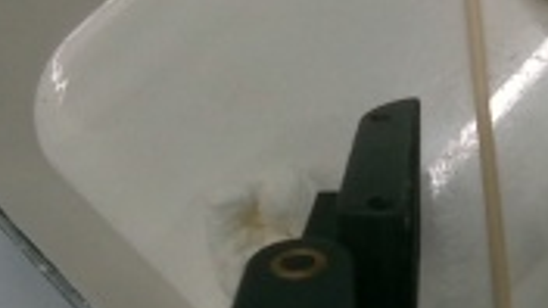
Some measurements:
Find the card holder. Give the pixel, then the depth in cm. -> No card holder visible
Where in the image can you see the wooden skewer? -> (471,26)
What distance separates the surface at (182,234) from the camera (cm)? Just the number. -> 13.0
